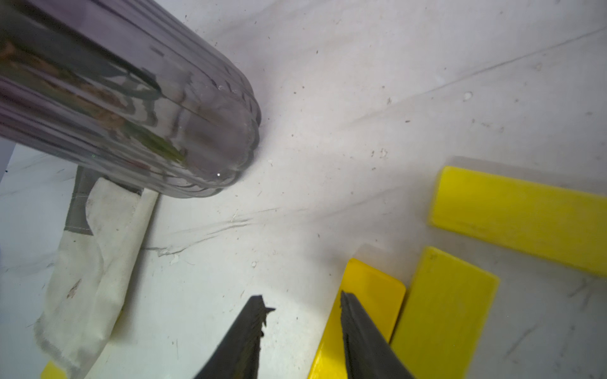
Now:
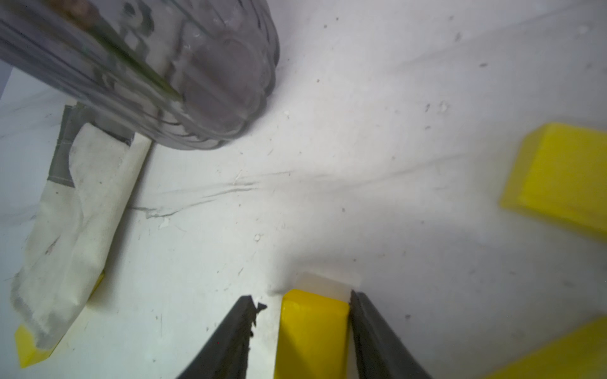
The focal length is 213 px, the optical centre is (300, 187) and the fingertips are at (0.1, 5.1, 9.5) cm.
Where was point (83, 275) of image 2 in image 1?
[107, 313]
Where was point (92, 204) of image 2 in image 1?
[111, 249]
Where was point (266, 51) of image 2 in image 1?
[249, 117]
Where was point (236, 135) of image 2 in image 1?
[230, 183]
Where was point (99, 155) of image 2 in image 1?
[114, 206]
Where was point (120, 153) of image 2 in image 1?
[133, 202]
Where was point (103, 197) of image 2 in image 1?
[121, 242]
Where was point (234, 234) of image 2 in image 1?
[235, 263]
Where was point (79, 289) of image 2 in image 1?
[103, 325]
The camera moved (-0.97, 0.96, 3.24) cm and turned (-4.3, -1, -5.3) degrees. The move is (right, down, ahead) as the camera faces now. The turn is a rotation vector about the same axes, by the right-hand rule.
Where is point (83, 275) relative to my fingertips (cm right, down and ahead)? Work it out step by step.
Same point in image 1: (107, 313)
Lens distortion: small
With the camera's turn undone = (107, 313) rotated by (4.3, 1, 5.3) degrees = (111, 274)
Shift in x = 111 − 83 = 28 px
Pixels from centre = 111 − 300 = -189 px
Depth = (focal length × move right − pixels from centre × move ahead) ÷ shift = (213 × (-0.97) − (-189) × 3.24) ÷ 28 = (-206.61 − (-612.36)) ÷ 28 = 405.75 ÷ 28 = 14.5 cm
Right of the camera ≈ -14.8 cm
Down from the camera ≈ 5.7 cm
From the fingertips = (right, down, depth) − fingertips = (-14.8, 5.7, 14.5) − (0.1, 5.1, 9.5) = (-14.9, 0.6, 5.0) cm
Between the fingers? no
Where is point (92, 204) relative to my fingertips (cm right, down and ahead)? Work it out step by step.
Same point in image 1: (111, 249)
Lens distortion: small
With the camera's turn undone = (111, 249) rotated by (4.3, 1, 5.3) degrees = (116, 214)
Shift in x = 116 − 92 = 24 px
Pixels from centre = 116 − 300 = -184 px
Depth = (focal length × move right − pixels from centre × move ahead) ÷ shift = (213 × (-0.97) − (-184) × 3.24) ÷ 24 = (-206.61 − (-596.16)) ÷ 24 = 389.55 ÷ 24 = 16.2 cm
Right of the camera = (x − centre x) × depth ÷ focal length = (92 − 300) × 16.2 ÷ 213 = -15.8 cm
Down from the camera = (y − centre y) × depth ÷ focal length = (204 − 187) × 16.2 ÷ 213 = 1.3 cm
From the fingertips = (right, down, depth) − fingertips = (-15.8, 1.3, 16.2) − (0.1, 5.1, 9.5) = (-15.9, -3.8, 6.7) cm
Between the fingers? no
